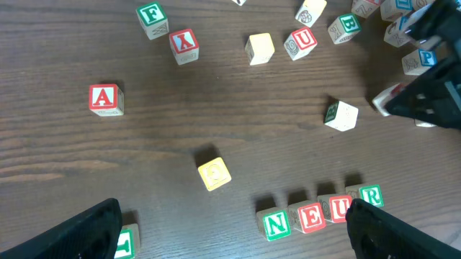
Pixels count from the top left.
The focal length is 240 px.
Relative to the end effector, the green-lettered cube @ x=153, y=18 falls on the left.
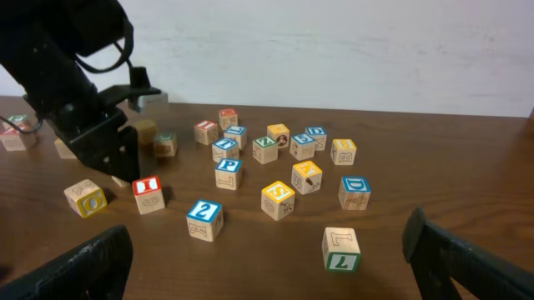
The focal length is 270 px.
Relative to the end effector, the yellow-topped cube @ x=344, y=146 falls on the right.
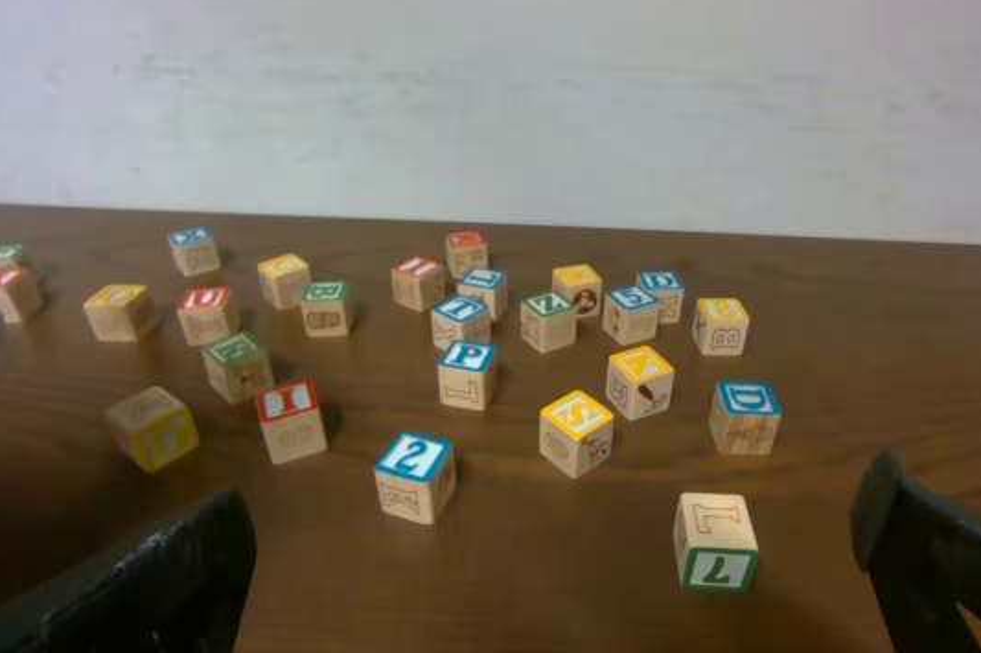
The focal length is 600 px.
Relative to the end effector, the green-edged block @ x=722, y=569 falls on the right.
